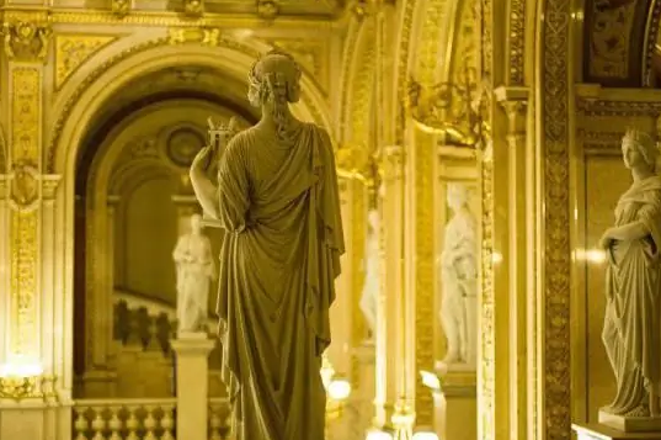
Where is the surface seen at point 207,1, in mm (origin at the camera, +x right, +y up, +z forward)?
(-1406, 2489, 16391)

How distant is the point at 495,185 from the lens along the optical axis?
30.6 ft

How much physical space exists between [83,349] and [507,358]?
12.3m

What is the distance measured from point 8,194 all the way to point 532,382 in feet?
28.0

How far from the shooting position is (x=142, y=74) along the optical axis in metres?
16.6

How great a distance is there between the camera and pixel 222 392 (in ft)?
70.4

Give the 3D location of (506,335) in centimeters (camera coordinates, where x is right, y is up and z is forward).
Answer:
(115, -75, 933)

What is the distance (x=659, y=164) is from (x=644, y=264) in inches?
187

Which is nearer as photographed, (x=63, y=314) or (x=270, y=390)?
(x=270, y=390)

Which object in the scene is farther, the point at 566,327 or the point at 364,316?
the point at 364,316

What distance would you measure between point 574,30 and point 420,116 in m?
2.51

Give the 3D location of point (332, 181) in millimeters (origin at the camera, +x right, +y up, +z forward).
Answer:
(12, 181, 6785)

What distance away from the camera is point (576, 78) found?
29.2ft

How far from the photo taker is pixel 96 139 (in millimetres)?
20897

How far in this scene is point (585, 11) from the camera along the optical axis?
8.86 meters

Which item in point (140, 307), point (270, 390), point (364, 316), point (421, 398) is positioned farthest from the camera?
point (140, 307)

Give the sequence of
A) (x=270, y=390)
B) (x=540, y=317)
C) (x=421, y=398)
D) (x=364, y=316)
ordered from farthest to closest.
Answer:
(x=364, y=316) → (x=421, y=398) → (x=540, y=317) → (x=270, y=390)

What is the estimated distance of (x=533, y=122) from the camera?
898cm

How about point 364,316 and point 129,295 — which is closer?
point 364,316

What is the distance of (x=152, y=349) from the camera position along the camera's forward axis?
74.9ft

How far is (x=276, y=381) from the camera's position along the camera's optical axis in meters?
6.76

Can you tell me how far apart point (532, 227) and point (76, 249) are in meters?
12.8

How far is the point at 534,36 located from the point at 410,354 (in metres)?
4.36
